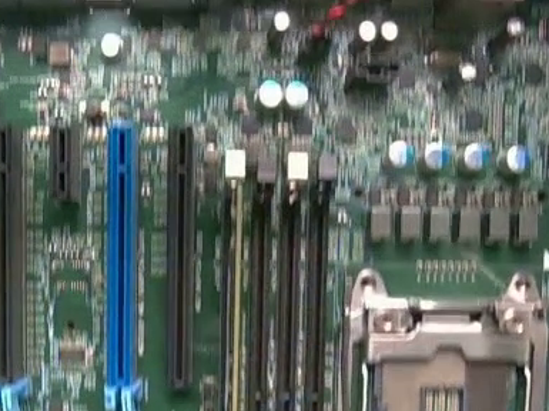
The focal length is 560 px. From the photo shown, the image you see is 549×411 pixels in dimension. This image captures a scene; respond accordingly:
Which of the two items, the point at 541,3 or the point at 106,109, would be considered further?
the point at 541,3

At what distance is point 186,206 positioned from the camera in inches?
7.50

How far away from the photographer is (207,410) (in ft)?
0.640

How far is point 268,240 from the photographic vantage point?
0.654ft

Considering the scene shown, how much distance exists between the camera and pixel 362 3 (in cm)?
20.5

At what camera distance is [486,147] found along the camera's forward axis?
0.693 feet

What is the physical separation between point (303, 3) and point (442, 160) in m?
0.073

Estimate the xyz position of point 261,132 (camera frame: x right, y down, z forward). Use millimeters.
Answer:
(-5, -26, 203)

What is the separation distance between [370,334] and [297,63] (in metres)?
0.098

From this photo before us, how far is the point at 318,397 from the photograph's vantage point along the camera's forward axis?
19.8 cm

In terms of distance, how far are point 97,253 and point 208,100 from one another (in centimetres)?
6.7

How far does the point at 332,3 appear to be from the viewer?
0.203 metres

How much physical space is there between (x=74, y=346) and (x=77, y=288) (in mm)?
21

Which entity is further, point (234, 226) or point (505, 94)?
point (505, 94)

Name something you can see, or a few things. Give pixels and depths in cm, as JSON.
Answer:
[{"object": "square silver socket", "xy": [441, 397], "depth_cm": 20.2}]

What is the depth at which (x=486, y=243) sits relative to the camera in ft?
0.686

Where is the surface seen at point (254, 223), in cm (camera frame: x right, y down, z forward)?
(-0.7, 0.6, 19.9)
